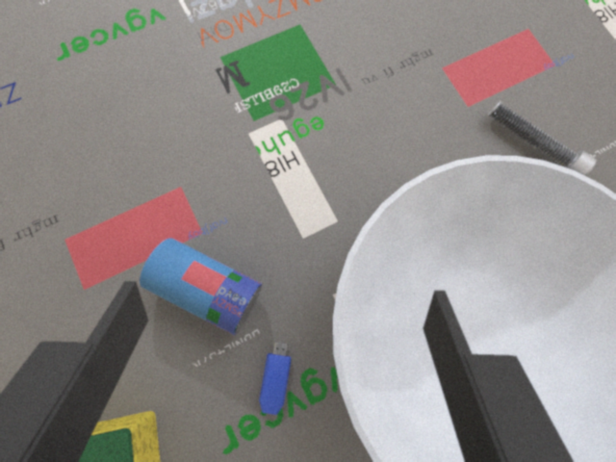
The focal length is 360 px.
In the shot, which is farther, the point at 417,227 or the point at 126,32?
the point at 126,32

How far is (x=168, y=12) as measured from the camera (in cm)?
27.2

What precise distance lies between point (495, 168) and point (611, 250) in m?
0.082

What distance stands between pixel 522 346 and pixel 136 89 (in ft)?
1.016

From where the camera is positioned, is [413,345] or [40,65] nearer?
[413,345]

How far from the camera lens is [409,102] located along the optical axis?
262mm

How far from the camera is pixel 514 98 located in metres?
0.266

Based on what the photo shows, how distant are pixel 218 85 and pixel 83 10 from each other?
0.396 feet

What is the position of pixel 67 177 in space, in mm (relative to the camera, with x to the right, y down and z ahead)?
(-161, -36, 241)

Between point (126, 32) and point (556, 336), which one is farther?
point (126, 32)

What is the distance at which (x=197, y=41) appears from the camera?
26.7 centimetres

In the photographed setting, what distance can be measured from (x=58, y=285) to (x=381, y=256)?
201 mm

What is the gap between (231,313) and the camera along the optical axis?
0.194 m

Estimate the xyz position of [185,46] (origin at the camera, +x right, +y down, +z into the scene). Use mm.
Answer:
(-91, -136, 266)

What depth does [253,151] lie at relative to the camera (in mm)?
249

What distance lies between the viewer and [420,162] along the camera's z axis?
25.2 cm

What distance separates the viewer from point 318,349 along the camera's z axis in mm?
222

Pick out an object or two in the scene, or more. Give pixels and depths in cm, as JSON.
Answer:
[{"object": "bowl", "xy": [503, 293], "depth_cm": 23.0}, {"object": "battery", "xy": [200, 285], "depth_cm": 19.6}, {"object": "plug", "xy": [274, 379], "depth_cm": 21.2}, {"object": "bolt", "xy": [543, 141], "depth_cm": 24.4}]
